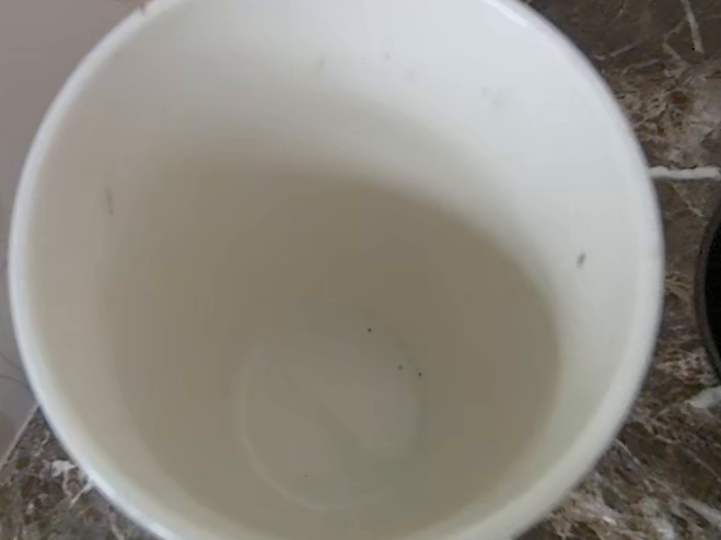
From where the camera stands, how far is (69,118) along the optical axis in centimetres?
9.4

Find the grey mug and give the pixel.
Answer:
[332, 269]

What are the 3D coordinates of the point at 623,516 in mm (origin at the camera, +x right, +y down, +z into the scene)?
(95, 84, 271)

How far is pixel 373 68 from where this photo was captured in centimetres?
11.0

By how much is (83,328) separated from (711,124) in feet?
0.962

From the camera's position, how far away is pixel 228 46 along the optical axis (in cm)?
10.6

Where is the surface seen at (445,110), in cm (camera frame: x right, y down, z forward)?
(1.2, -2.2, 11.0)

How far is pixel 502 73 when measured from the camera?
10.3cm

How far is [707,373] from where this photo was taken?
27.7cm

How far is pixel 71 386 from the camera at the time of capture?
0.083m

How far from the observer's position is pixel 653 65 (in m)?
0.339

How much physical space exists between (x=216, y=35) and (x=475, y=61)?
3.7cm

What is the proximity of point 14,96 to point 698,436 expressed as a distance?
0.411 metres

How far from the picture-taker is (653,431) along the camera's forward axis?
0.915 ft
